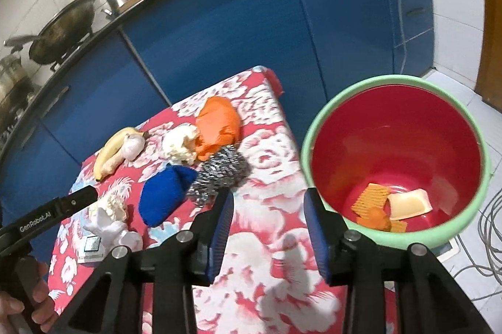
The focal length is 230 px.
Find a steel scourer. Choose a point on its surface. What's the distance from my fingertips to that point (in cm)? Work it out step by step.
Where the fingertips would meet: pixel (271, 197), depth ≈ 12.9 cm
Steel scourer: pixel (221, 173), depth ≈ 22.9 cm
Ahead = object depth − fingertip depth = 22.9 − 12.9 = 10.0 cm
Right of the fingertips ≈ -5.1 cm
Down from the fingertips ≈ 0.3 cm
Distance = √(ahead² + right² + down²) = √(10.0² + (-5.1)² + 0.3²) = 11.2 cm
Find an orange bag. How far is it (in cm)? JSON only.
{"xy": [218, 121], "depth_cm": 28.9}
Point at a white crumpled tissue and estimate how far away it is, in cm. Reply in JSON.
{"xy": [108, 228], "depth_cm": 20.9}
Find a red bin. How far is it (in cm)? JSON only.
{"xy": [396, 157], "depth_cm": 38.0}
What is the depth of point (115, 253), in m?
0.061
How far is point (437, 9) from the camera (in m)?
0.759
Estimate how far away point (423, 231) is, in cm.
14.9
